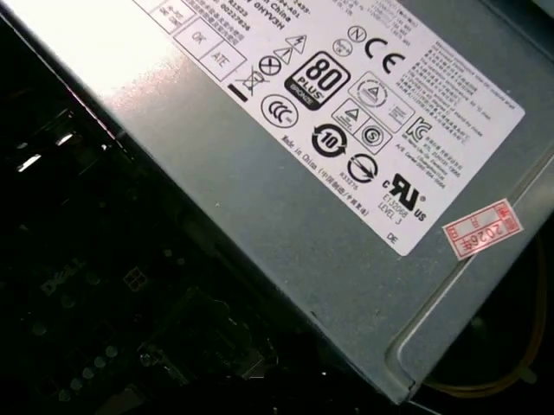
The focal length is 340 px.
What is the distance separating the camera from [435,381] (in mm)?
157

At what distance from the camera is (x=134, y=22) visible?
0.068 metres

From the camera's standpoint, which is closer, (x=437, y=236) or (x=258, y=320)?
(x=437, y=236)

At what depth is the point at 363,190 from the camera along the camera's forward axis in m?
0.064

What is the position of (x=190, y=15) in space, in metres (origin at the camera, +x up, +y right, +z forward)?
(0.040, -0.017, 0.069)

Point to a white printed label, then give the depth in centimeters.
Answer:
(346, 78), 6.9 centimeters

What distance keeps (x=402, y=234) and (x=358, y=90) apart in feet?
0.099

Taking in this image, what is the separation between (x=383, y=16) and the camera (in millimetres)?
73

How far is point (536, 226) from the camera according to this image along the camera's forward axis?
0.066m

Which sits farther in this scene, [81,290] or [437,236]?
[81,290]

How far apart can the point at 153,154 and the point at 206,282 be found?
0.472 ft

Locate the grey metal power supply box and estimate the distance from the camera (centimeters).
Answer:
(260, 199), 6.3 centimeters

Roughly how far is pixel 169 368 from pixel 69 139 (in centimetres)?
13.2

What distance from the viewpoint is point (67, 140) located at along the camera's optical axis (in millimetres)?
176

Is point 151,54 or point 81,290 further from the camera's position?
point 81,290

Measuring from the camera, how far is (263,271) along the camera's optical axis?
0.197 ft

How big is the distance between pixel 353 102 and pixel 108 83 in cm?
4.8

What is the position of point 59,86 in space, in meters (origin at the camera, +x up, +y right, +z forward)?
(0.049, -0.085, 0.133)

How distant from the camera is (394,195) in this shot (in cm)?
6.5
